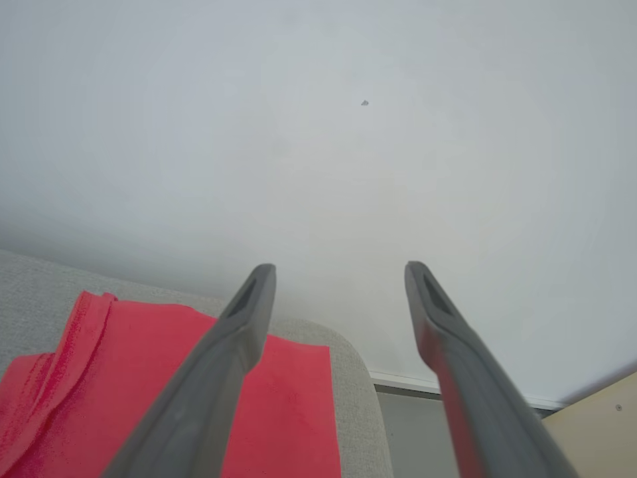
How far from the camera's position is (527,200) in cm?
38.8

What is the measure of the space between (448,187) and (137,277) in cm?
41.2

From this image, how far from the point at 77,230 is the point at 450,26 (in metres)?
0.451

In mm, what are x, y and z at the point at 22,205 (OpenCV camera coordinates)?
(-327, -36, 383)

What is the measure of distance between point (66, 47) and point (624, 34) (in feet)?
1.664

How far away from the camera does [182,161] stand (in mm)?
359

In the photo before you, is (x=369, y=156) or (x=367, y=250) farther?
(x=367, y=250)

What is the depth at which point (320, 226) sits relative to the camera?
0.406 meters

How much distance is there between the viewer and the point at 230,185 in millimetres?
374

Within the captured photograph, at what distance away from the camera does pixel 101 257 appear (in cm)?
42.4

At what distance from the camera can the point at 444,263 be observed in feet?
1.454

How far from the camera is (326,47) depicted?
11.80 inches

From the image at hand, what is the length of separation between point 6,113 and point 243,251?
0.848 ft

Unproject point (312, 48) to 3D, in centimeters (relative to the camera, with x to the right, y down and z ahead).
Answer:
(-0.5, -16.8, 30.0)

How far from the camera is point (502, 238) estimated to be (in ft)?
1.375

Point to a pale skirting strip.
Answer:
(405, 381)

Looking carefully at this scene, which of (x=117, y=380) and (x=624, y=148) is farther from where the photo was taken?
(x=624, y=148)

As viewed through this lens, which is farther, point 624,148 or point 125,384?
point 624,148
